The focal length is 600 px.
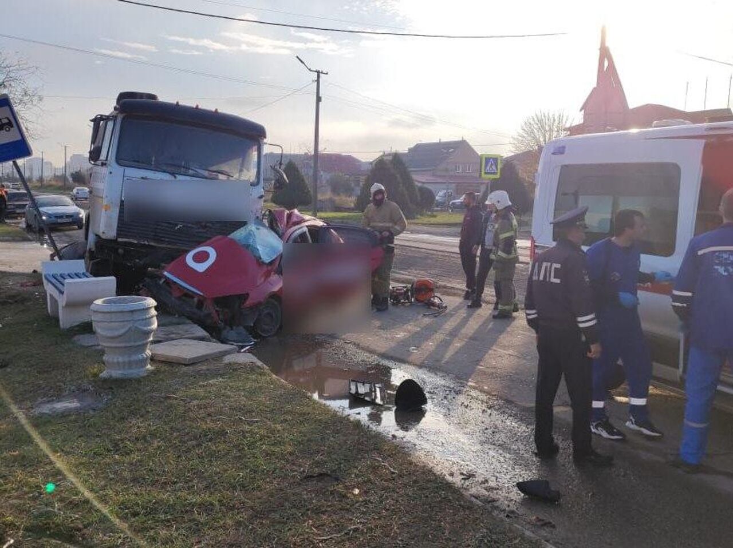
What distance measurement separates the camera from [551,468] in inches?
165

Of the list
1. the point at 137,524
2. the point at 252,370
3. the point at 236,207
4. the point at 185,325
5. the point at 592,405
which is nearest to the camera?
the point at 137,524

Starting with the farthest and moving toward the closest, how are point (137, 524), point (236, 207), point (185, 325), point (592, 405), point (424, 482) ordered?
1. point (236, 207)
2. point (185, 325)
3. point (592, 405)
4. point (424, 482)
5. point (137, 524)

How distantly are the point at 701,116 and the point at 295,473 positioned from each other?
6029 millimetres

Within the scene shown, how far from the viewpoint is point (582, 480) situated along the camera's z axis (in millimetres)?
3990

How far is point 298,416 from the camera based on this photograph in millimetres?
4523

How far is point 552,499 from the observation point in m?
3.61

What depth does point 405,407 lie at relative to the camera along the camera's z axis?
17.2 ft

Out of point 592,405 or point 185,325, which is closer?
point 592,405

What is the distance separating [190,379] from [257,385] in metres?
0.62

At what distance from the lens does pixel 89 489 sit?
3344mm

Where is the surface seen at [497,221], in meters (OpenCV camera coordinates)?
(2.01, -0.81, 9.26)

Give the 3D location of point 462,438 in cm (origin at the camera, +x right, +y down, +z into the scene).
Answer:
(75, 128, 468)

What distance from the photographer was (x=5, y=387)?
17.1 ft

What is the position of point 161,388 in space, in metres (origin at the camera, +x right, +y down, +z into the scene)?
(-1.72, 0.96, 5.04)

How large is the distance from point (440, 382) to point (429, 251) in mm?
13284

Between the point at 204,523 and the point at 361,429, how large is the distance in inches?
60.5

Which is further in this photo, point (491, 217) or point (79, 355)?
point (491, 217)

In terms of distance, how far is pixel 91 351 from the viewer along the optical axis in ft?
20.2

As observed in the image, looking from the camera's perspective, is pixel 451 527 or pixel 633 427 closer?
pixel 451 527

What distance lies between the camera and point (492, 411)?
529 cm

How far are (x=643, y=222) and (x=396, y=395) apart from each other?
2460mm

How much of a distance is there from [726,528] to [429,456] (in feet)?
5.94
